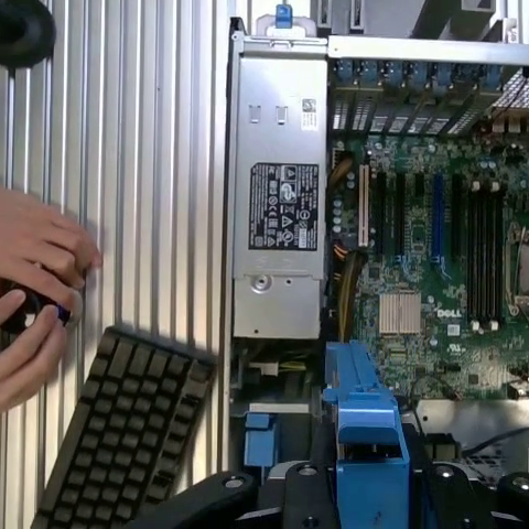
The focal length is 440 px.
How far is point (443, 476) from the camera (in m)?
0.096
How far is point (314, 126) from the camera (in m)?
0.323
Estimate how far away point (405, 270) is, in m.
0.470
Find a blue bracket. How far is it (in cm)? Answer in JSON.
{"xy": [371, 484], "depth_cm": 10.2}
